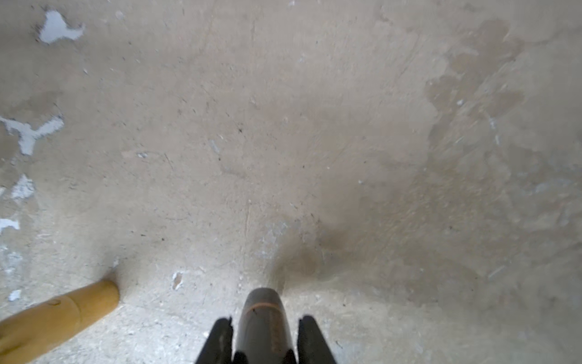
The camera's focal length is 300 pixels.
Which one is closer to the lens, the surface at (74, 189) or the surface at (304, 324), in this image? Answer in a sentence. Weighing the surface at (74, 189) against the surface at (304, 324) for camera distance, the nearer is the surface at (304, 324).
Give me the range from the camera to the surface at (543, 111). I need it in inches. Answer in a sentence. In this image, the depth of the surface at (543, 111) is roughly 6.8 inches.
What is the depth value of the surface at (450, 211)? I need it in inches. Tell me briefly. The camera depth at the surface at (450, 211) is 6.7 inches.
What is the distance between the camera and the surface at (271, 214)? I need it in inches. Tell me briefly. The camera depth at the surface at (271, 214) is 6.7 inches.
